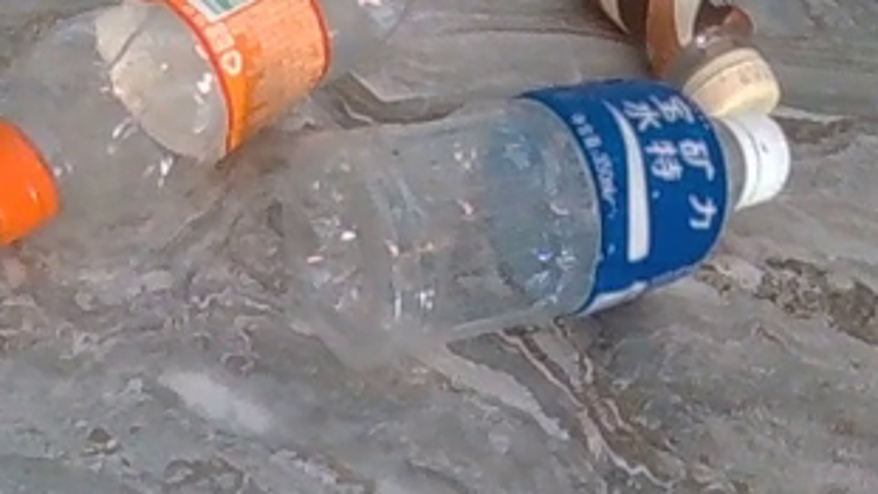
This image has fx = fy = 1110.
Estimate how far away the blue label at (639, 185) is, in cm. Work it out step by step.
Physical span ≈ 6.0 cm
Edge pixels: (614, 82), (664, 282)
Apparent span = √((664 - 614)² + (282 - 82)²) = 206 px
Distance = focal length · physical span / apparent span = 1110 · 6.0 / 206 = 32.3 cm
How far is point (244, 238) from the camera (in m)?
0.340
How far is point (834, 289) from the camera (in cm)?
38.2
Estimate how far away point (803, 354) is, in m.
0.362
